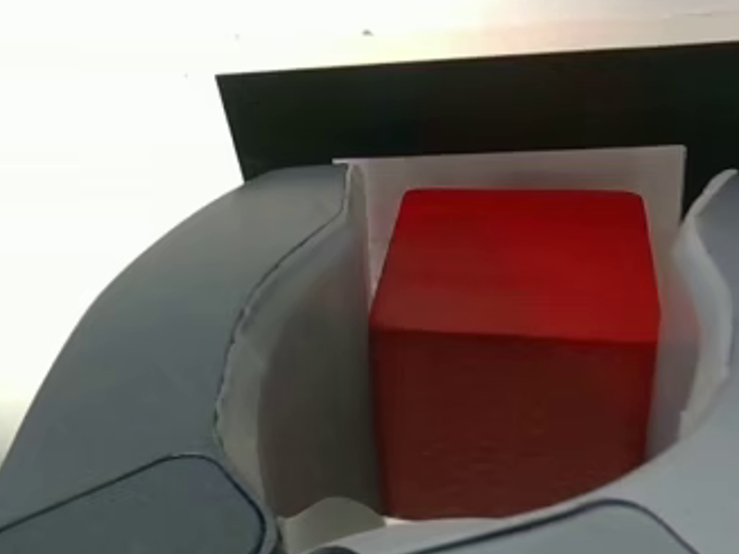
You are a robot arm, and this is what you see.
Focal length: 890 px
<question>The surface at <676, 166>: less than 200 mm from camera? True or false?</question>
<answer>true</answer>
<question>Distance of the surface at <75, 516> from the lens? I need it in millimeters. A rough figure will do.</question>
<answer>72 mm</answer>
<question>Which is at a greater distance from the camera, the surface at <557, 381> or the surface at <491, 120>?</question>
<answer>the surface at <491, 120></answer>
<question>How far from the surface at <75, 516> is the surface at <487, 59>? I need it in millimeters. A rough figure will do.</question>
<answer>100 mm</answer>
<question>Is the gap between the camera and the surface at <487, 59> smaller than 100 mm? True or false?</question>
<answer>false</answer>
